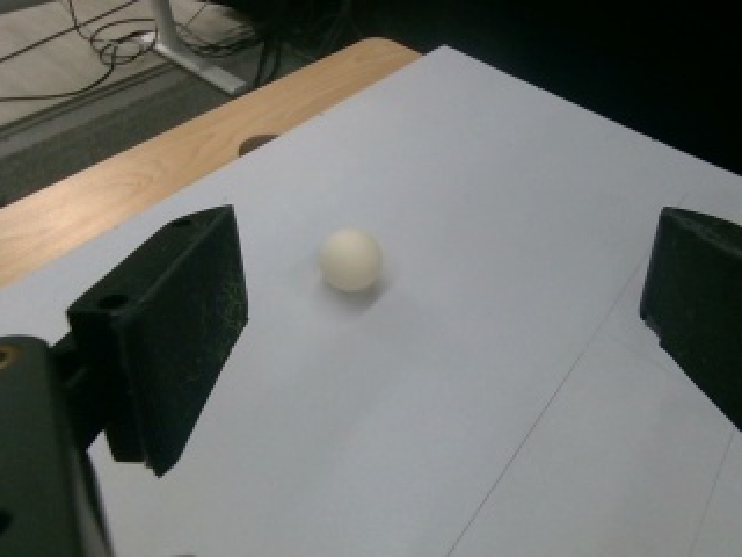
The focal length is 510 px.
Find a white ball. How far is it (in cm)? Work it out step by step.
Location: (353, 251)
Edges: (351, 228), (351, 291)
Size in the image = 291 - 228 = 63 px
Physical size ~ 3.8 cm
Depth = focal length * physical size / size in the image = 510 * 3.8 / 63 = 30.8 cm
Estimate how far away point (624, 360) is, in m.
0.314
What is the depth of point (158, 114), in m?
1.586
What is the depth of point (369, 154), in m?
0.426
